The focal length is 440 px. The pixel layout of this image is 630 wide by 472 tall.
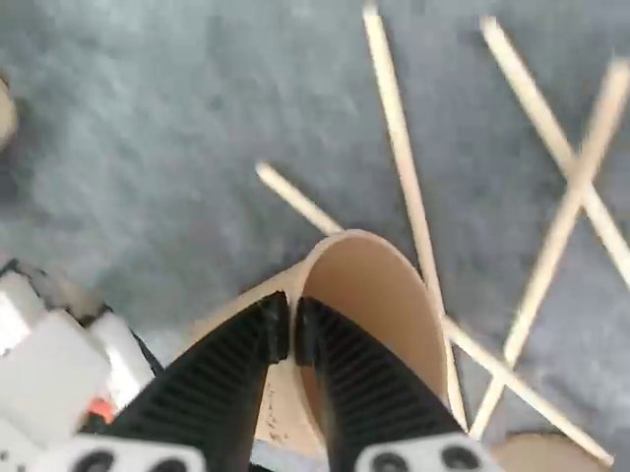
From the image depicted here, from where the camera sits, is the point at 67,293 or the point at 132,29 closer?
the point at 132,29

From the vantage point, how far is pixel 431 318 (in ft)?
0.546

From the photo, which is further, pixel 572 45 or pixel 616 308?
pixel 616 308

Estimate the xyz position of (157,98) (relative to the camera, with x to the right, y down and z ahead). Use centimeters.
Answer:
(-6.2, -5.1, 16.6)

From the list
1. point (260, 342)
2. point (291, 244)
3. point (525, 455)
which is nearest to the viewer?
point (260, 342)

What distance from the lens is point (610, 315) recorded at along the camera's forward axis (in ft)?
0.567

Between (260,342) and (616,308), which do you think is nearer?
(260,342)

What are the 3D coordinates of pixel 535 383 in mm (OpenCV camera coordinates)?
(94, 66, 198)

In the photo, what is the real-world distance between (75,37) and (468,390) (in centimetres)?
22.0

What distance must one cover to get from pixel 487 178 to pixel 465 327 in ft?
0.227

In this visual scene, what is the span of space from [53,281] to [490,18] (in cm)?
23.1

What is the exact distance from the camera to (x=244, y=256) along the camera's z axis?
19.6 cm

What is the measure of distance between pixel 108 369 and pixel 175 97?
5.30 inches

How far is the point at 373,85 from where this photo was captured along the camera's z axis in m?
0.147

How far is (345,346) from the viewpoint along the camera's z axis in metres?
0.109

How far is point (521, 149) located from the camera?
0.148m

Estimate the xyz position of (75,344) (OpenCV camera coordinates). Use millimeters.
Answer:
(-114, 50, 204)

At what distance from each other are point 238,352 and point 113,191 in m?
0.122

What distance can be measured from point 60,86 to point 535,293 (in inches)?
7.91

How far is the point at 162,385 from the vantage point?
0.090 metres

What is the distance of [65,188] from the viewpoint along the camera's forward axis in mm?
197

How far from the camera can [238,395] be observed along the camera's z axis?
0.093 metres

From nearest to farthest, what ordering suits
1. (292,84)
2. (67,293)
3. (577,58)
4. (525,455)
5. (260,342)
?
1. (260,342)
2. (577,58)
3. (292,84)
4. (525,455)
5. (67,293)
